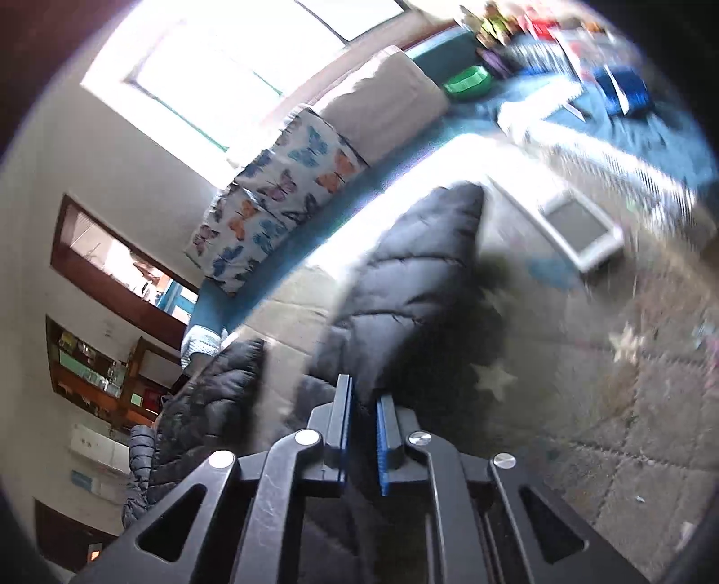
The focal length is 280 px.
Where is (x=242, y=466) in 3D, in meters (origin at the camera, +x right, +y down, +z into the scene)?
(-0.037, 0.048, 0.070)

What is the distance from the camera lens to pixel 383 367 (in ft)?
0.41

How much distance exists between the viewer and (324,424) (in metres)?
0.09

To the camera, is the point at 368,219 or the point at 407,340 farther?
the point at 368,219

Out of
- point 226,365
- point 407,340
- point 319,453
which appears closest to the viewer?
point 319,453

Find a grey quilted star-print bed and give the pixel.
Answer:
(584,360)

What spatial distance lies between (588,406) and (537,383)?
0.132 ft

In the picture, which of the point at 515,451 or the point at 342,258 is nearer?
the point at 515,451

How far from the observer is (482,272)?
0.711 feet

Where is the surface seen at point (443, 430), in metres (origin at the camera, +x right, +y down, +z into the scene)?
(0.056, 0.082, 0.171)

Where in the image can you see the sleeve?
[418,270]

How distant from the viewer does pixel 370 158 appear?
1.25 meters

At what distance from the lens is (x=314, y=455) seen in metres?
0.08

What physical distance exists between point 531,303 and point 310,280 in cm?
27.0

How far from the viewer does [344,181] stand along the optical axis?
1316mm

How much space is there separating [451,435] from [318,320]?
0.618 feet

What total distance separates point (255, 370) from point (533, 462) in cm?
29.4

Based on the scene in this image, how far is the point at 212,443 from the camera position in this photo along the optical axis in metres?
0.26

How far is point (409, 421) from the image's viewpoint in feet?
0.31
